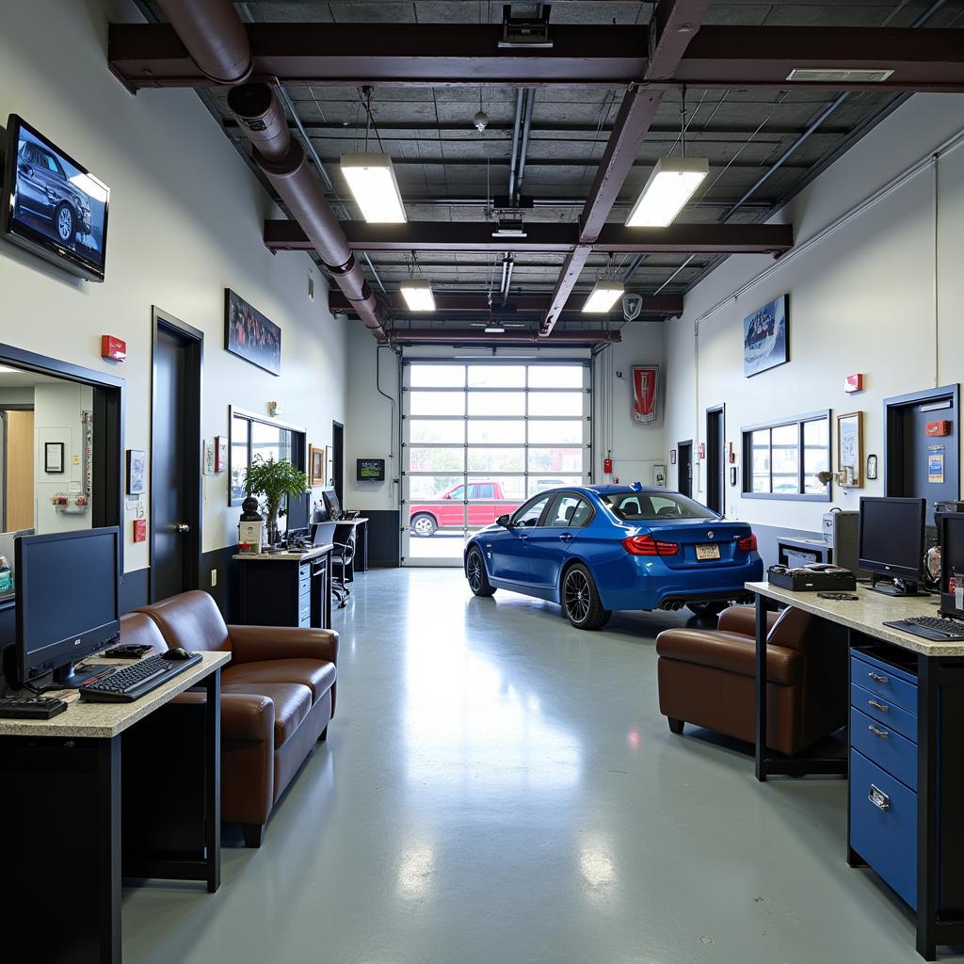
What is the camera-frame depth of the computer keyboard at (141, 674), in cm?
209.0
